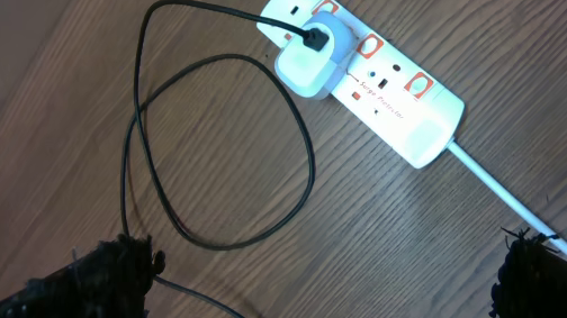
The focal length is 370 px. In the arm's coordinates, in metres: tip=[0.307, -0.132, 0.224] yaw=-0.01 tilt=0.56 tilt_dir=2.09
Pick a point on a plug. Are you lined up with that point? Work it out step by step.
Plug: pixel (314, 57)
Where the gripper would land: (412, 176)
Offset right in the image ≈ -0.071 m
Offset up in the image ≈ 0.096 m
Image right, in the arm's axes = (cos(yaw), sin(yaw)) = (cos(-0.01), sin(-0.01)) = (1.000, -0.010)
Image up, in the arm's axes = (-sin(yaw), cos(yaw)) = (0.010, 1.000)
Move = offset right × image right + offset up × image up = -0.071 × (1.000, -0.010) + 0.096 × (0.010, 1.000) = (-0.070, 0.097) m
Goal = tip + move = (0.307, -0.132) + (-0.070, 0.097) = (0.237, -0.035) m
Distance to move = √((-0.070)² + 0.097²) = 0.120 m
Lined up (within 0.02 m)? 0.120 ≥ 0.02, so no
